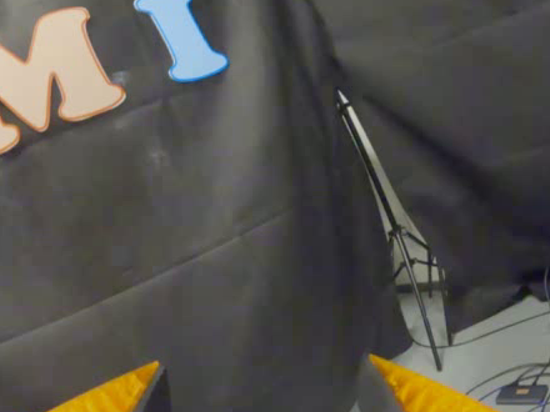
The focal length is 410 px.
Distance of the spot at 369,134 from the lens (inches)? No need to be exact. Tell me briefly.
In this image, the depth of the spot at 369,134 is roughly 43 inches.

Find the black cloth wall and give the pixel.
154,246

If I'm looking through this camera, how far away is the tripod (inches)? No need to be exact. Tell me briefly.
The tripod is at a depth of 43 inches.

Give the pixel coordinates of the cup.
I can't tell, because I don't see any cup.

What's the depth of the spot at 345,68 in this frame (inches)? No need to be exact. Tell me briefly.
The spot at 345,68 has a depth from the camera of 43 inches.

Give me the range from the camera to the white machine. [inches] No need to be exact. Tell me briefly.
There isn't a white machine in this view.

